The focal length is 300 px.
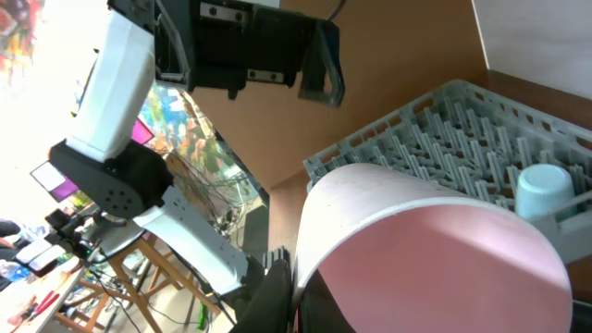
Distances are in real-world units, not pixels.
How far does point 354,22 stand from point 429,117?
333 millimetres

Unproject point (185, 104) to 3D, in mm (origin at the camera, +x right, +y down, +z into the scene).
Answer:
(-803, -459, 2229)

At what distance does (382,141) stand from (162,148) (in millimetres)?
2023

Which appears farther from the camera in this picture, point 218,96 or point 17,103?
point 17,103

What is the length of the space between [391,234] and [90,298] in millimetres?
2761

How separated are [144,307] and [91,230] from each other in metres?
0.721

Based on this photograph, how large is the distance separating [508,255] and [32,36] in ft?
9.315

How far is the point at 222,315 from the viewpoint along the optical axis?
1809mm

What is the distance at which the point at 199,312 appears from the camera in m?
1.938

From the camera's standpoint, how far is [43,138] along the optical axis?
2360 mm

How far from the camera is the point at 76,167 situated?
0.370m

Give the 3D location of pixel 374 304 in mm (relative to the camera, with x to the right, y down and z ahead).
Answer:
(38, 66, 142)

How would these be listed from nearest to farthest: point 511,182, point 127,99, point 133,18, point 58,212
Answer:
point 133,18 → point 127,99 → point 511,182 → point 58,212

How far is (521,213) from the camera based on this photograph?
0.460m

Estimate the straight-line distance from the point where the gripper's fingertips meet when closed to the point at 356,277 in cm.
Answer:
7.1

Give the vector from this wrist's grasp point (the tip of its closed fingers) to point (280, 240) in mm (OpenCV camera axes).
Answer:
(-33, 161, 698)

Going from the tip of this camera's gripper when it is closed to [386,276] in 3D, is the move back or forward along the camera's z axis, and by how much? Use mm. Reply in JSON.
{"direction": "forward", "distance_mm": 55}

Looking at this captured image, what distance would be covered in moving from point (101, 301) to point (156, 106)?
147.5 centimetres

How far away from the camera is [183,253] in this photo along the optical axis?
0.460m

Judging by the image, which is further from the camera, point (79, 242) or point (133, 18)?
point (79, 242)

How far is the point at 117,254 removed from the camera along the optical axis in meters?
1.634

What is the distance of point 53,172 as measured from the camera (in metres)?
2.408

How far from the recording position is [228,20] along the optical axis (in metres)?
0.235

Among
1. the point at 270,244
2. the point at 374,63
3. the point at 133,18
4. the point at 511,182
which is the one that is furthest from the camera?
the point at 374,63

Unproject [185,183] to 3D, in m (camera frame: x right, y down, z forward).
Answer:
(-0.872, 0.145, 2.423)

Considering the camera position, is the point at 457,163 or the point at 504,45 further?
the point at 504,45

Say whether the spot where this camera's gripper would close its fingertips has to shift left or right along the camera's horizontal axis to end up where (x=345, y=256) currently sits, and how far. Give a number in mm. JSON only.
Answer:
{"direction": "right", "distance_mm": 28}
